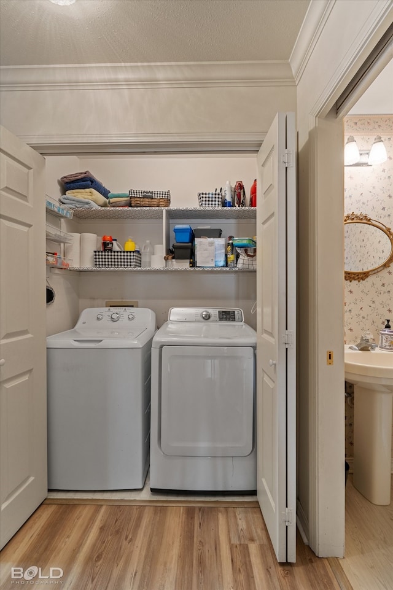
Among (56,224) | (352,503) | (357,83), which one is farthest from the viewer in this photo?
(56,224)

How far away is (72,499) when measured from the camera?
1.90 m

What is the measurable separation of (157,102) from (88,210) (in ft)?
3.32

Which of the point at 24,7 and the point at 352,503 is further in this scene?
the point at 352,503

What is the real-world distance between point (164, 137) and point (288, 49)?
0.78 m

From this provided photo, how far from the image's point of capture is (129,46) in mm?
1637

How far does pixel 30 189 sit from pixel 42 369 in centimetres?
103

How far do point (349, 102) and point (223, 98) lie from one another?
75cm

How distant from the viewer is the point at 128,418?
1.92 metres

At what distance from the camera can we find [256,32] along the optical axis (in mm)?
1535

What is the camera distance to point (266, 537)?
1593 millimetres

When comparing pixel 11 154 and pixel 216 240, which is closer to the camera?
pixel 11 154

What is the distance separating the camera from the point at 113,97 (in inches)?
71.2

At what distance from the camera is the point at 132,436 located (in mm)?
1920

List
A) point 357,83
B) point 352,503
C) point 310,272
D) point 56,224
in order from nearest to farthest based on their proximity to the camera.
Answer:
point 357,83 < point 310,272 < point 352,503 < point 56,224

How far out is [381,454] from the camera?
1816 millimetres

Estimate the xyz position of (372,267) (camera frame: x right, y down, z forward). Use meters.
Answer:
(1.20, -0.19, 2.16)

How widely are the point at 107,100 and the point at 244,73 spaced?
2.59ft

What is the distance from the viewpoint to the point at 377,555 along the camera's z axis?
1.48 metres

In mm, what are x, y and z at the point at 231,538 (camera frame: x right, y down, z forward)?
(178, 1229, 1596)

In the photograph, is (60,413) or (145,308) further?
(145,308)

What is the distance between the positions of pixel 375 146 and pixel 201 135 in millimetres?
1186

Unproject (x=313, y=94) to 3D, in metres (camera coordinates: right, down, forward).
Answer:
(0.55, -0.95, 1.49)
